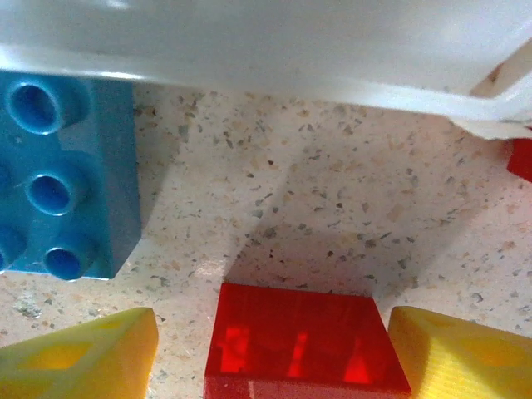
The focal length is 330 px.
Question: Consider two statements: the red lego at [299, 332] is to the right of the blue lego at [62, 166], and the red lego at [299, 332] is to the left of the blue lego at [62, 166]. Which statement fails, the first claim or the second claim?
Answer: the second claim

Question: If a pan meant to centre the blue lego at [62, 166] went the right way but far too far, which edge of the view would the blue lego at [62, 166] drift toward, left or right?
Answer: right

